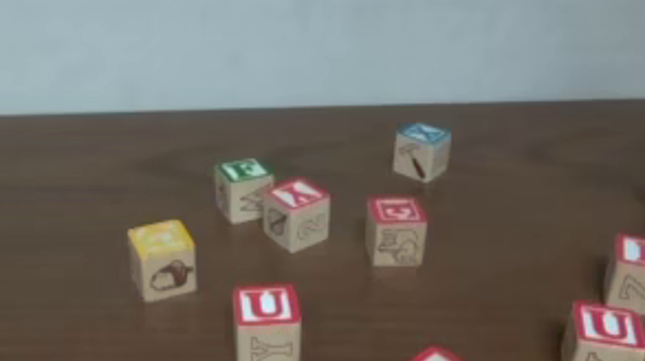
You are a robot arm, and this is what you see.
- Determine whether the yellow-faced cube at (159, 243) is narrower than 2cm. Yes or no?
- no
